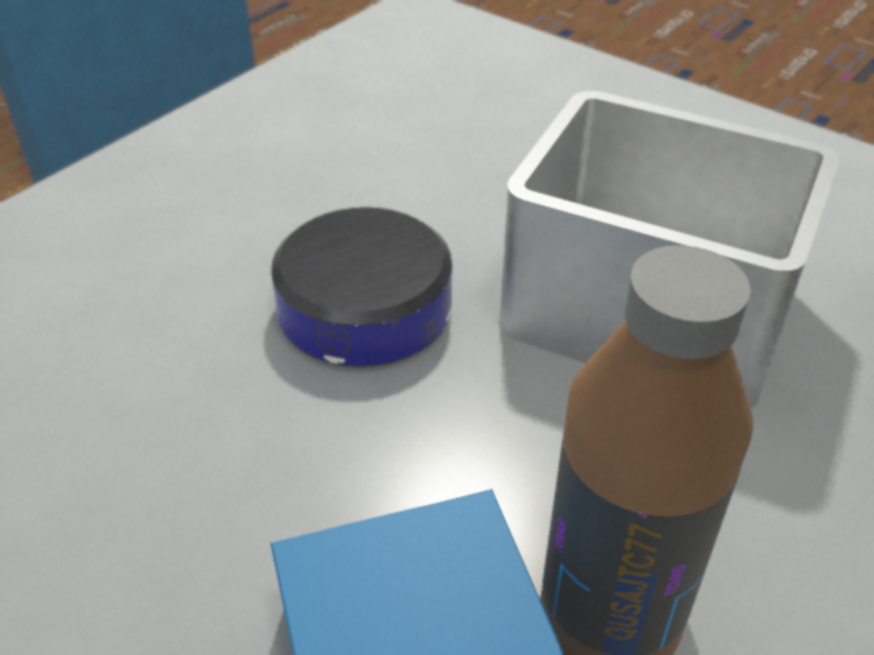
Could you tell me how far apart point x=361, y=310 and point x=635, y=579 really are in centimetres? 18.0 cm.
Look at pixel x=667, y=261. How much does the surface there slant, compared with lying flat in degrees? 0°.
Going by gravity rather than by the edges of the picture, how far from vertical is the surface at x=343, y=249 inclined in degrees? 90°.
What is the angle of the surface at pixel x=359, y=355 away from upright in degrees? 0°.
